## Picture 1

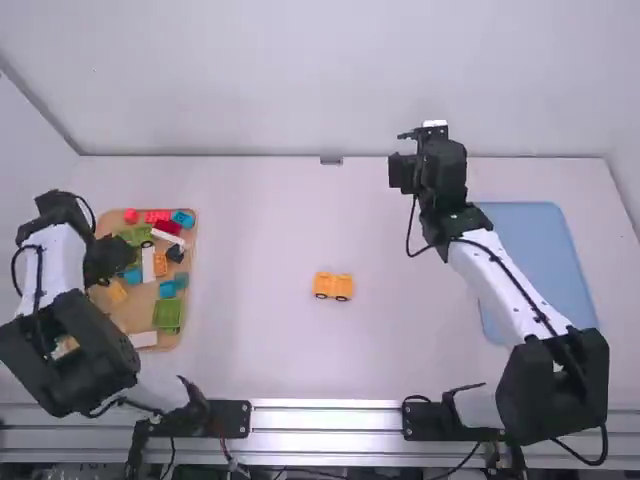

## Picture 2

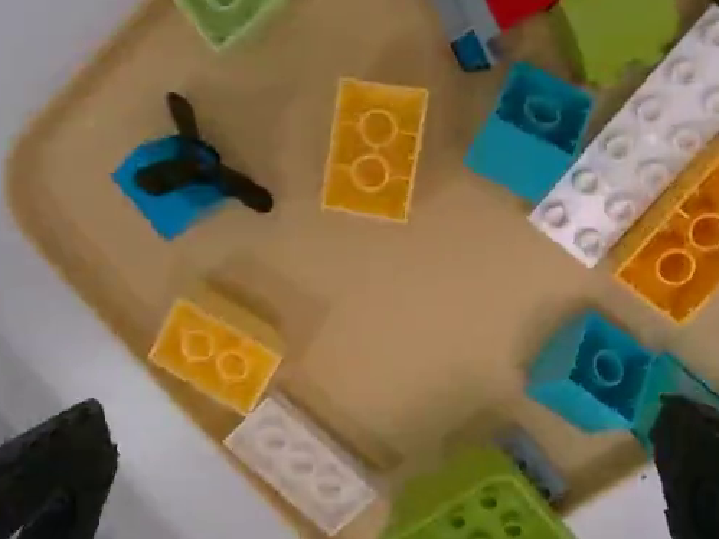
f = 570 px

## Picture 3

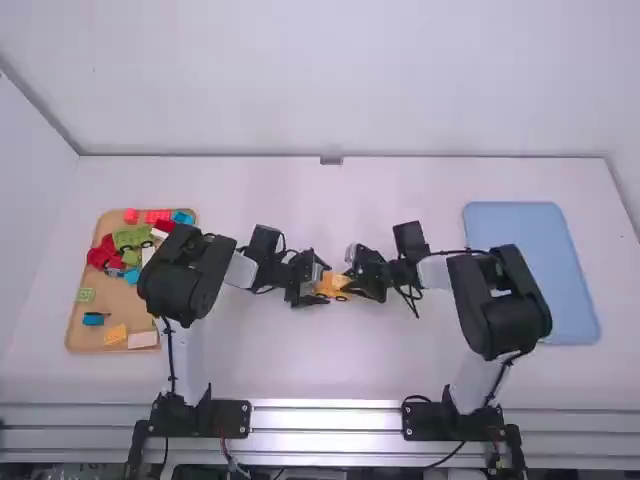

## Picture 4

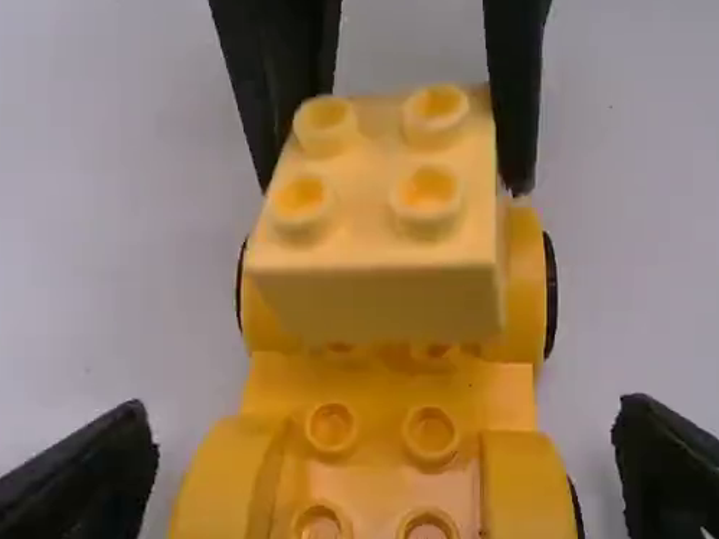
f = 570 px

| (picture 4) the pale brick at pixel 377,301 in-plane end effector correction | Left: 0.1 centimetres / up: 2.6 centimetres |
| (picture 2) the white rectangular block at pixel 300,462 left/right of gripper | Left |
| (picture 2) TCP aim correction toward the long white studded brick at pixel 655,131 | Right: 9.8 centimetres / up: 1.4 centimetres |
